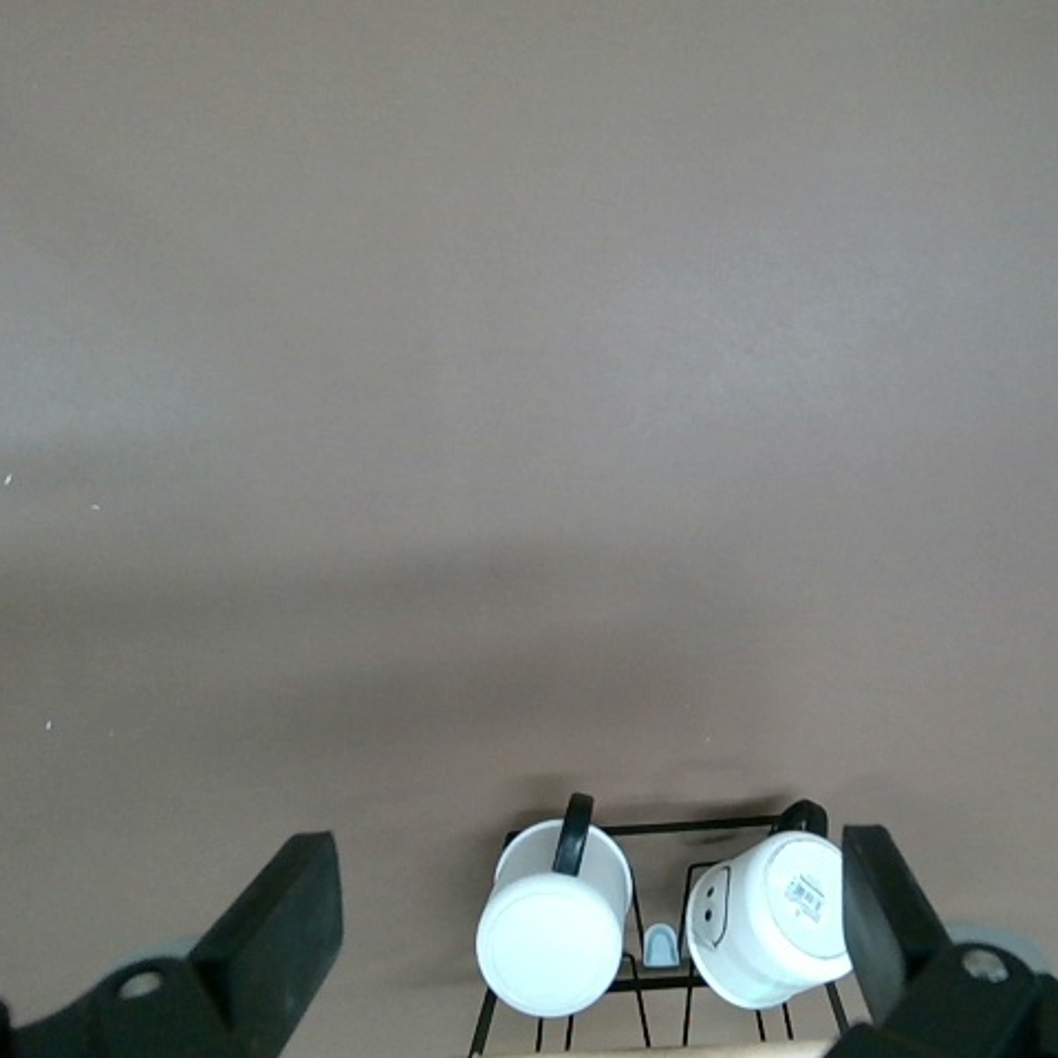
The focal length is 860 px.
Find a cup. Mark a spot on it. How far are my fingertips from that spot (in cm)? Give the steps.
Where the fingertips would meet: at (593, 843), depth ≈ 16.4 cm
Cup: at (558, 904), depth ≈ 50.9 cm
Ahead = object depth - fingertip depth = 50.9 - 16.4 = 34.5 cm
Right of the fingertips ≈ -4.3 cm
Down from the fingertips ≈ 16.3 cm
Total distance = √(ahead² + right² + down²) = √(34.5² + (-4.3)² + 16.3²) = 38.4 cm
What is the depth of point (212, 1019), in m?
0.096
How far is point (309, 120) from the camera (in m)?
0.580
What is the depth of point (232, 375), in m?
0.604
